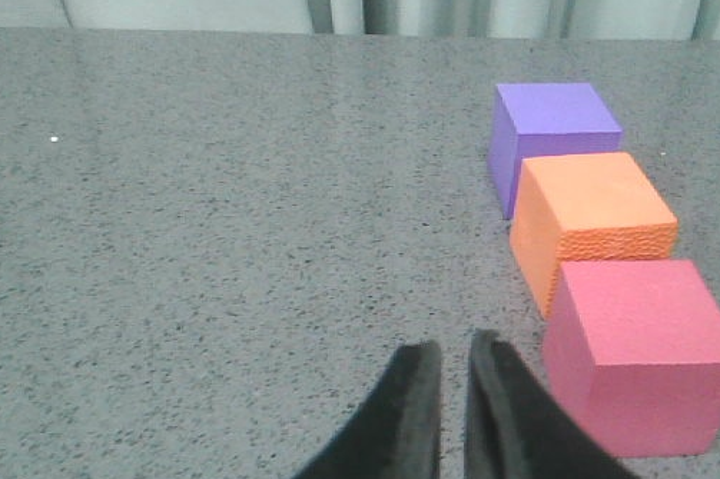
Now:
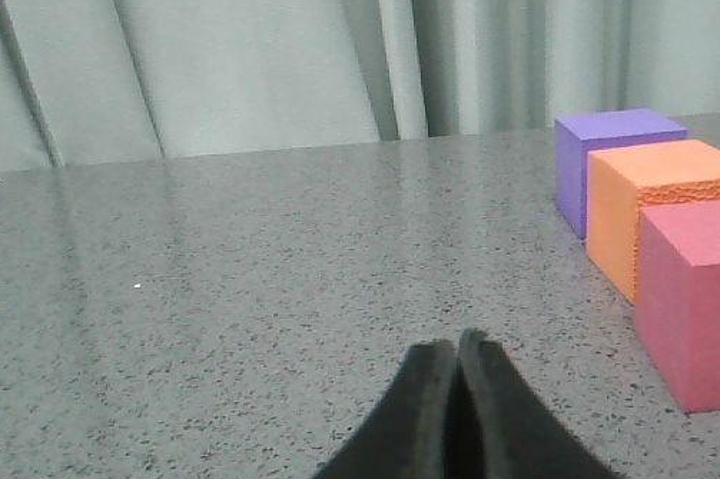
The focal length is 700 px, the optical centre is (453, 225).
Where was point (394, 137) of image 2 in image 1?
[327, 29]
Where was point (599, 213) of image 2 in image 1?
[525, 218]
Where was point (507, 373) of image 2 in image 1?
on the gripper
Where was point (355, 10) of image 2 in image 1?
out of view
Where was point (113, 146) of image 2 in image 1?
[11, 10]
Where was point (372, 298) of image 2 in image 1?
[299, 282]
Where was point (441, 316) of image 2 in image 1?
[365, 315]
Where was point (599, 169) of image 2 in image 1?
[529, 184]
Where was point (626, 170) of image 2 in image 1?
[554, 199]
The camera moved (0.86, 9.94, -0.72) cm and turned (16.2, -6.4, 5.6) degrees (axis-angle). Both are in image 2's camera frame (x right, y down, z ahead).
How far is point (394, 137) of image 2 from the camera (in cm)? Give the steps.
In image 1: (327, 29)
Lens distortion: small
Corrected for the turn = (327, 29) rotated by (-16.2, 6.4, -5.6) degrees = (402, 242)
Parallax in y = 242 - 137 = 105 px
Pixels from centre = 242 - 225 = 17 px
Depth = (focal length * move down - pixels from centre * move ahead) / parallax = (700 * 9.94 - 17 * (-0.72)) / 105 = (6958 - (-12.24)) / 105 = 6970.24 / 105 = 66.4 cm
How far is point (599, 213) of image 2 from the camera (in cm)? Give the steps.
In image 1: (525, 218)
Lens distortion: small
Corrected for the turn = (525, 218) rotated by (-16.2, 6.4, -5.6) degrees = (619, 411)
Parallax in y = 411 - 213 = 198 px
Pixels from centre = 411 - 225 = 186 px
Depth = (focal length * move down - pixels from centre * move ahead) / parallax = (700 * 9.94 - 186 * (-0.72)) / 198 = (6958 - (-133.92)) / 198 = 7091.92 / 198 = 35.8 cm
